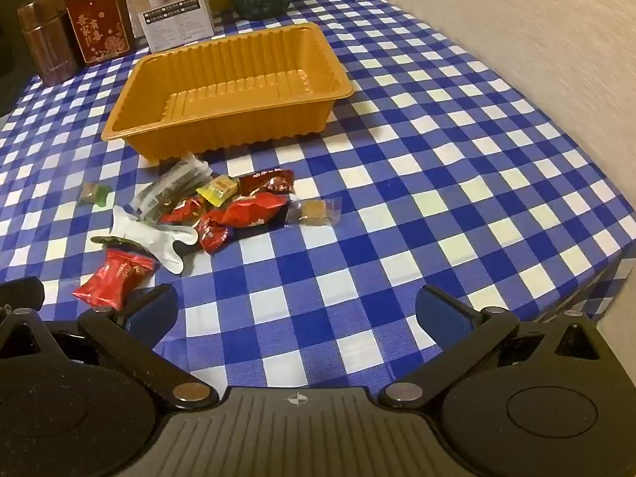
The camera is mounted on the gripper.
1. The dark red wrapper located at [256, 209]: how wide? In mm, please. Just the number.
26
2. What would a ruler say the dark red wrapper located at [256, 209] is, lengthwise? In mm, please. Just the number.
60
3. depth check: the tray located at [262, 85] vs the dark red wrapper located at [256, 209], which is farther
tray
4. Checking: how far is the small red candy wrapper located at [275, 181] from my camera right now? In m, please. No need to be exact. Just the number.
0.35
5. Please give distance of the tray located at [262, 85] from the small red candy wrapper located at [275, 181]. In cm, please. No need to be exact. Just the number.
21
